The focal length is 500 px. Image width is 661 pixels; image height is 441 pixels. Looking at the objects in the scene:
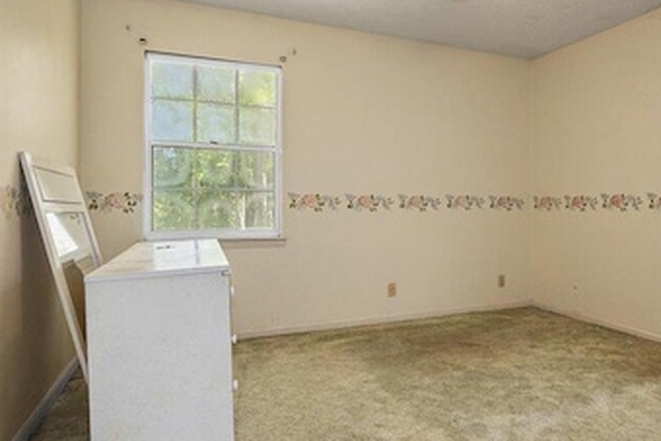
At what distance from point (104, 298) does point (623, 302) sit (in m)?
3.39

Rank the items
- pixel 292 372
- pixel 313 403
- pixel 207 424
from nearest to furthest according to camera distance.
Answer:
pixel 207 424
pixel 313 403
pixel 292 372

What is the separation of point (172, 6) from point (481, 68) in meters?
2.53

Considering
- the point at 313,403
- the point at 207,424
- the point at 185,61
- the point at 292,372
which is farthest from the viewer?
the point at 185,61

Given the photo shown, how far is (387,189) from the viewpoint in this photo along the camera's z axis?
13.8 ft

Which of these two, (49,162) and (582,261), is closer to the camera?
(49,162)

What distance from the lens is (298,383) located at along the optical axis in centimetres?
292

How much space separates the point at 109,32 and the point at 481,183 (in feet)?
10.0

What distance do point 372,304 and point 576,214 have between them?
191 centimetres

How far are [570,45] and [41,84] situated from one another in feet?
12.3

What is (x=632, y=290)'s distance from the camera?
338 cm

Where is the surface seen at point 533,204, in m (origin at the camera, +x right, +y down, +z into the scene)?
(1.99, -0.15, 4.53)

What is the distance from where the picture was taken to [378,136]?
4167 millimetres

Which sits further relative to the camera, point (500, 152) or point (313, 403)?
point (500, 152)

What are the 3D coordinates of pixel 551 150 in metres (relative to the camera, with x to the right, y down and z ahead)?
(2.05, -0.65, 4.26)

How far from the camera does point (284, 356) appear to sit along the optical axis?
3.45 m

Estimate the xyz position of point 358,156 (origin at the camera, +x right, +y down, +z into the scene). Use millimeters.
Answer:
(275, -531, 4123)

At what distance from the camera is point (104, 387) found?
1963mm

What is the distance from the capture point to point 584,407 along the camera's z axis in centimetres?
227

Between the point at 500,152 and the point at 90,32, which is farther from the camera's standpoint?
the point at 500,152

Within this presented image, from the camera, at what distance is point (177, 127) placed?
151 inches

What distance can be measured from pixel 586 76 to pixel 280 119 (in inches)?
99.6

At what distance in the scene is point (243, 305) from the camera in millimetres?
3935
